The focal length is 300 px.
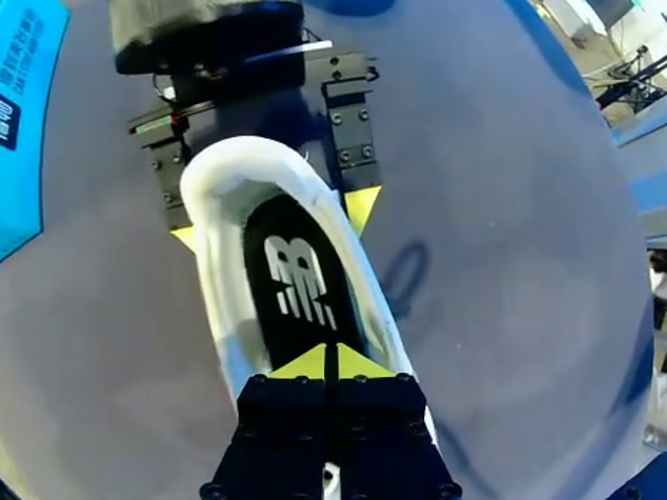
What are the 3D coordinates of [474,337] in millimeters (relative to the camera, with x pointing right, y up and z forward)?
(109, -69, 209)

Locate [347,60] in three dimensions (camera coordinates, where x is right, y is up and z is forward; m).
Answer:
(0.007, 0.086, 0.119)

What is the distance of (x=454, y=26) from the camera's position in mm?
230

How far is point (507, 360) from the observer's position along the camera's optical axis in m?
0.21

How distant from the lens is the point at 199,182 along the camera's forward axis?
97 millimetres

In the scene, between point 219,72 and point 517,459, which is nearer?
point 219,72

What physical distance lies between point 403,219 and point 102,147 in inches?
10.61

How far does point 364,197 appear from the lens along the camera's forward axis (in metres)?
0.16

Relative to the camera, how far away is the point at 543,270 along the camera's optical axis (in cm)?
21.7

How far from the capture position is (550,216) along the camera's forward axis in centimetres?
22.1

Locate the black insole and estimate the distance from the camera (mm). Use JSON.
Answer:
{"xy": [294, 280], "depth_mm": 166}

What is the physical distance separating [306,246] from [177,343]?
5.11 inches

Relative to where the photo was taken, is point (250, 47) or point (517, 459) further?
point (517, 459)

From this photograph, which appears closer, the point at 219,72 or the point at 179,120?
the point at 219,72

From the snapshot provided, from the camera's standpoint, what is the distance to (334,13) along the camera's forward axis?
0.22m

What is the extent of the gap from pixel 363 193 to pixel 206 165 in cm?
8.8

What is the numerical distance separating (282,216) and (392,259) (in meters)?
0.09

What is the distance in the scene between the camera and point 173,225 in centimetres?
15.5
